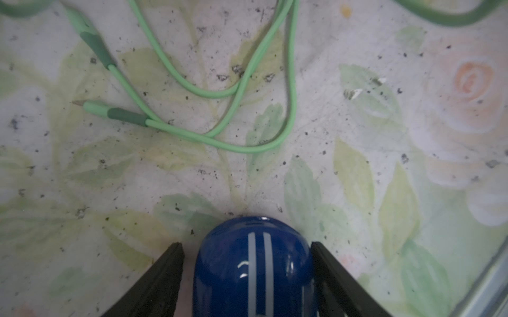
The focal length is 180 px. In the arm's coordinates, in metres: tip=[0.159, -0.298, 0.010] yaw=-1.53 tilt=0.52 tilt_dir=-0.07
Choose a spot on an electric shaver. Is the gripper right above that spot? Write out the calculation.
Electric shaver: pixel (252, 268)
Going straight down, the gripper lands at: (249, 254)
Error right in the image ≈ 0.001 m
Error up in the image ≈ 0.004 m
Image right, in the arm's axes = (cos(yaw), sin(yaw)) = (cos(-1.53), sin(-1.53)) = (0.041, -0.999)
Image up, in the arm's axes = (-sin(yaw), cos(yaw)) = (0.999, 0.041)
Move = error right × image right + error up × image up = 0.001 × (0.041, -0.999) + 0.004 × (0.999, 0.041) = (0.004, -0.001) m
New position = tip + move = (0.159, -0.298) + (0.004, -0.001) = (0.163, -0.299) m
Distance to move = √(0.004² + (-0.001)²) = 0.004 m
Lined up (within 0.02 m)? 0.004 < 0.02, so yes
